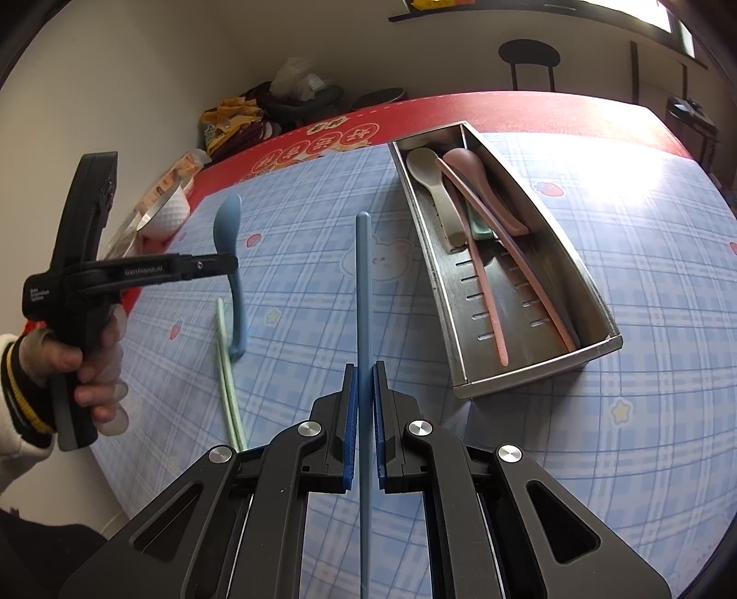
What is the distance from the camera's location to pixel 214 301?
308 millimetres

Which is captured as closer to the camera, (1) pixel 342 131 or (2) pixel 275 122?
(1) pixel 342 131

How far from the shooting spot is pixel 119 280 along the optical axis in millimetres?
117

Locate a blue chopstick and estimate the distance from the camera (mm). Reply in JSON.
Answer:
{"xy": [363, 286], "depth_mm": 130}

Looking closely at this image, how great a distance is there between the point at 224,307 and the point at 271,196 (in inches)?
7.87

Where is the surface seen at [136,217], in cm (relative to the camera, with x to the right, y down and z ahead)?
(-64.0, -24.9, 58.3)

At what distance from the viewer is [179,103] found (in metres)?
0.74

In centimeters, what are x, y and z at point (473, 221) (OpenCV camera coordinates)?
(8.9, -6.9, 21.3)

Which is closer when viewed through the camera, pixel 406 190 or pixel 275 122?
pixel 406 190

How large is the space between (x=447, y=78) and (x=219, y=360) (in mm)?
1253

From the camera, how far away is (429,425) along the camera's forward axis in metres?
0.08

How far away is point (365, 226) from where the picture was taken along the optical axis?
13.4 centimetres

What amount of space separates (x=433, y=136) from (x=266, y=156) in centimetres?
41.3

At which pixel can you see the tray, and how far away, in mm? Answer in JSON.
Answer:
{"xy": [530, 295], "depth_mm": 174}

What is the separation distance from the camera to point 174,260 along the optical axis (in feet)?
0.50

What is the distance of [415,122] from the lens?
1.254 feet

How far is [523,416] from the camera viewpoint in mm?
137

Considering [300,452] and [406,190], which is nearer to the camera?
[300,452]

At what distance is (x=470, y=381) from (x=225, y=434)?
0.20 meters
